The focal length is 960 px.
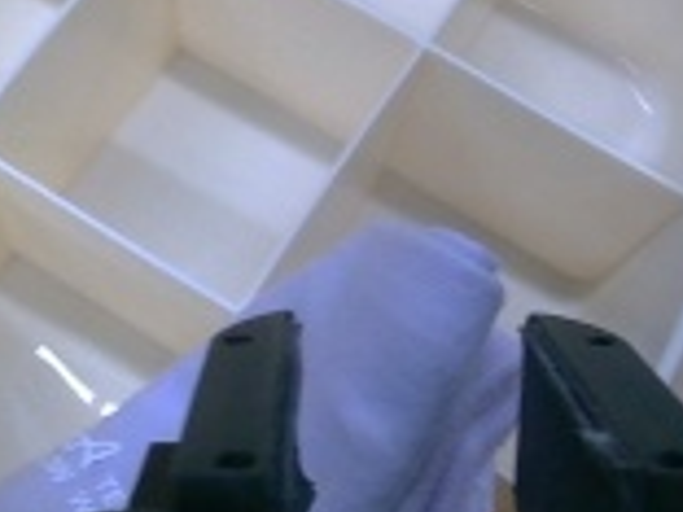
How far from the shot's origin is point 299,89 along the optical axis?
0.217 metres

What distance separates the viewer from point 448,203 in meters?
0.220

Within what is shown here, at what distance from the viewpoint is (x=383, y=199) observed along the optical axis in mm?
220

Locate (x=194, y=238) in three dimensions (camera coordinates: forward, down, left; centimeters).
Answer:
(21.1, -0.4, 3.3)

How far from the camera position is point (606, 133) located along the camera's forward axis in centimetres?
23.2

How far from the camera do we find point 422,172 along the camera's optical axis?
0.708 feet

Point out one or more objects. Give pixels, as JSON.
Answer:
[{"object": "pale lilac cloth", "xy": [396, 470]}]

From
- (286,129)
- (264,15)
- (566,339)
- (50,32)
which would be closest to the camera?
(566,339)

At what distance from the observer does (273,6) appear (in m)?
0.197

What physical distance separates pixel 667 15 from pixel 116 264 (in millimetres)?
139

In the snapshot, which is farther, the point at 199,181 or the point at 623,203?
the point at 199,181

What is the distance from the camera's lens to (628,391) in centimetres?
8.4

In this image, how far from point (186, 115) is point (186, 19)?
0.021 meters

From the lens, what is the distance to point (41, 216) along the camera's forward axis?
172mm

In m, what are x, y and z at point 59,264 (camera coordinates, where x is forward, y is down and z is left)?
(0.193, 0.002, 0.057)

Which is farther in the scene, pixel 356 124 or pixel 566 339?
pixel 356 124

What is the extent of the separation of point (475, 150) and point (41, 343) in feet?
0.323

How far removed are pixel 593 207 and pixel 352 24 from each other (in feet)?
0.195
